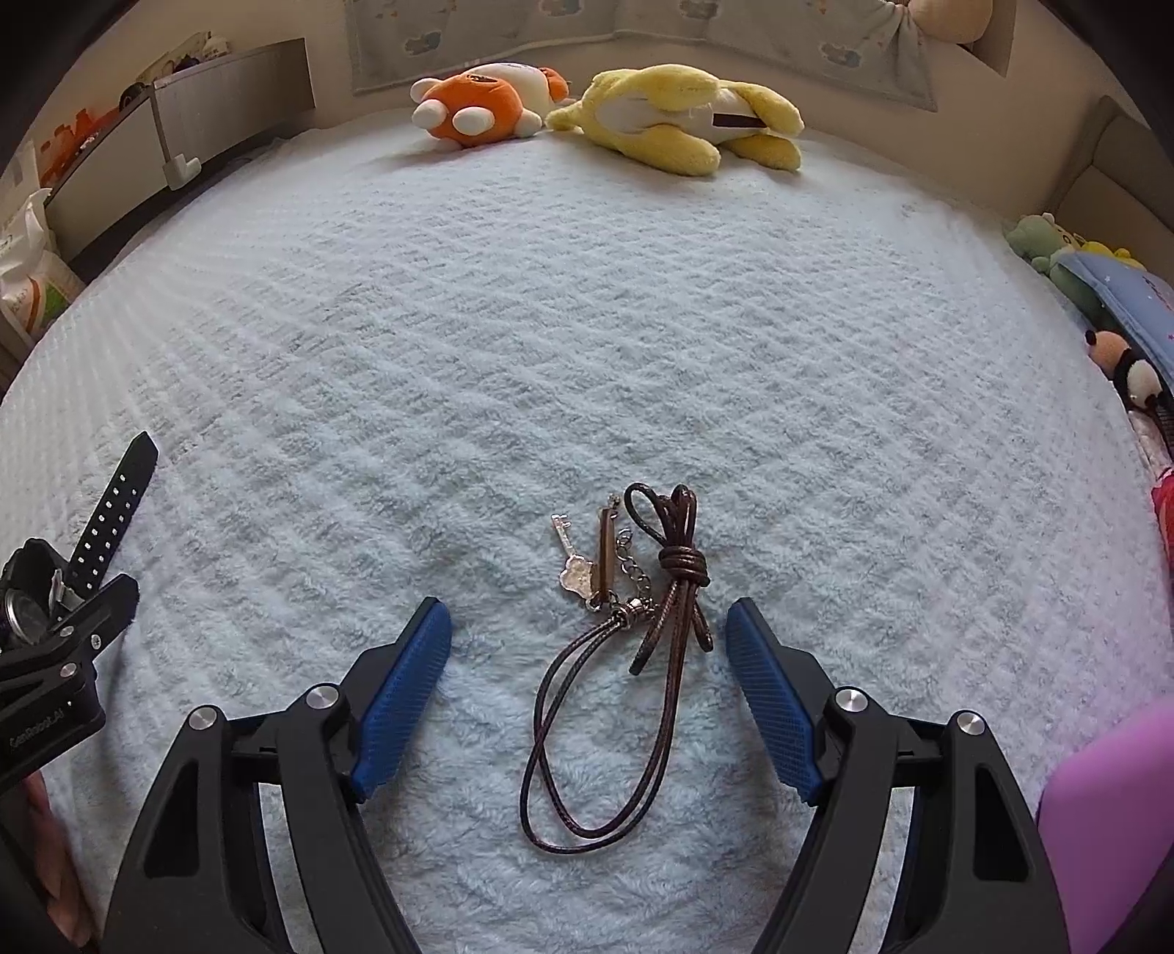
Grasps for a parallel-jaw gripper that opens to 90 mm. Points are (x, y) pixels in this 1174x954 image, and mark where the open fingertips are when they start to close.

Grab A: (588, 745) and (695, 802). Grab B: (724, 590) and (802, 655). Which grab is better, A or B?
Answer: A

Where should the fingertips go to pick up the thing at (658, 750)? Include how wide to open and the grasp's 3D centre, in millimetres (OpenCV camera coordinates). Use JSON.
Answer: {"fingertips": [[593, 750], [688, 800]], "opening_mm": 25, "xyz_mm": [12, 62, 88]}

